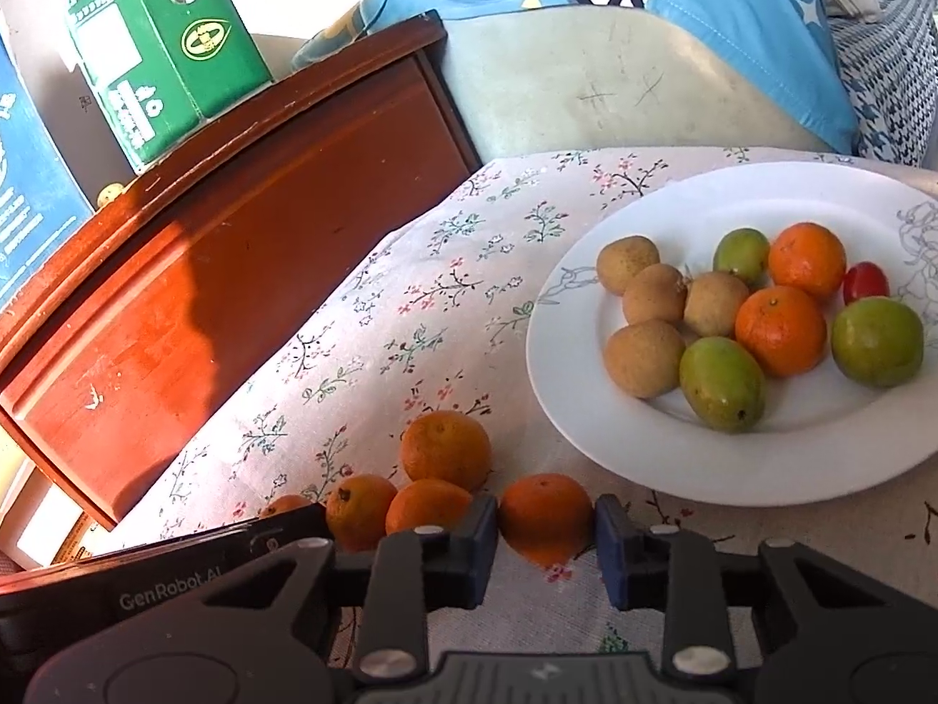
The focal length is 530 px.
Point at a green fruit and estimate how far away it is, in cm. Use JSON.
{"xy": [723, 380], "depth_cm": 15.7}
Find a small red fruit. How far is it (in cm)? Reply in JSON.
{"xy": [866, 280], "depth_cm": 16.8}
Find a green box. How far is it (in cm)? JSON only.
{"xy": [167, 54], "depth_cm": 23.1}
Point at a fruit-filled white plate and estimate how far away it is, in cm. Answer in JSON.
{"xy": [826, 438], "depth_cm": 14.7}
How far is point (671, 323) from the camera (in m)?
0.199
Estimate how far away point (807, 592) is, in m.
0.068
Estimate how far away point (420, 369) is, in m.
0.274
